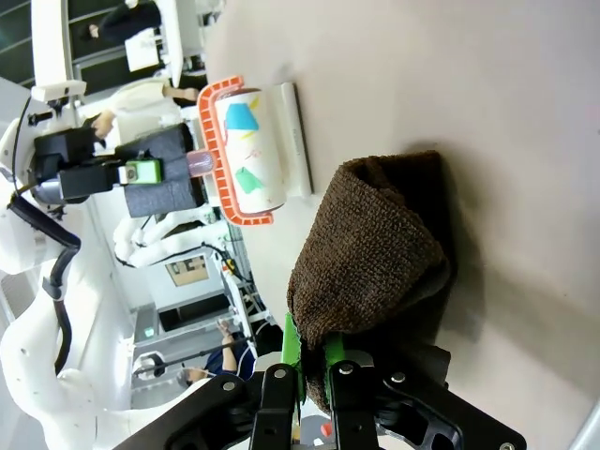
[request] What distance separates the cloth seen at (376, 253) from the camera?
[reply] Around 0.114 m
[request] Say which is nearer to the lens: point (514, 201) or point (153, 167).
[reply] Point (514, 201)
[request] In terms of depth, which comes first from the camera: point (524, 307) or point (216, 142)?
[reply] Point (524, 307)
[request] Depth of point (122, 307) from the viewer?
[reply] Around 4.844 m
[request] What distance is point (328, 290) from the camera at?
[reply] Around 0.118 m
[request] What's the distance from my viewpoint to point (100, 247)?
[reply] Around 4.677 m
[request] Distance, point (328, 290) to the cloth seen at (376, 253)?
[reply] Around 0.021 m
